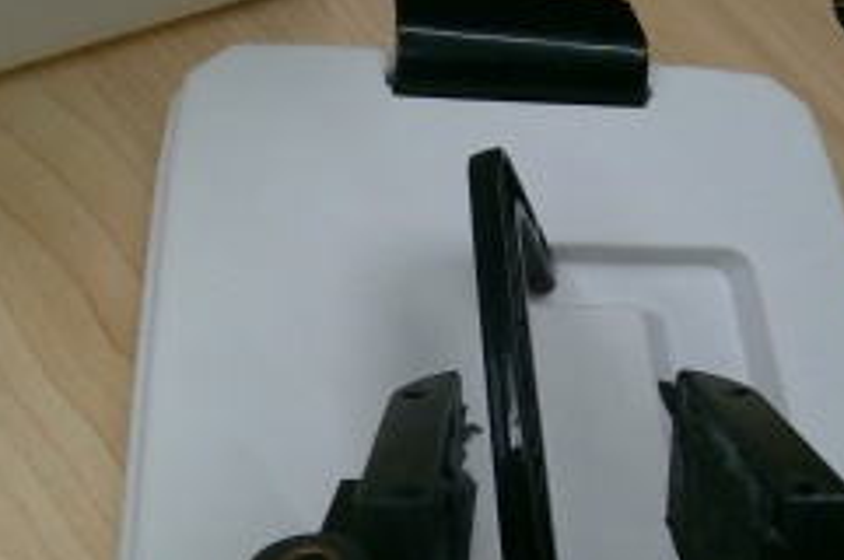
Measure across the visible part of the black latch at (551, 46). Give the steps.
True span: about 6.6 cm
Edges: (395, 37), (647, 52)
Span in pixels = sqrt((647 - 395)^2 + (52 - 37)^2) = 252 px
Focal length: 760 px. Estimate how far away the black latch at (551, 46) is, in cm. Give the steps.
Depth = focal length * true span / span in pixels = 760 * 6.6 / 252 = 19.9 cm
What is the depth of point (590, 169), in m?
0.20
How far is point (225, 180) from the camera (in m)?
0.18
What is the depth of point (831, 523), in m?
0.07
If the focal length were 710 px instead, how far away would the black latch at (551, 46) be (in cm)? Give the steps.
Depth = focal length * true span / span in pixels = 710 * 6.6 / 252 = 18.6 cm
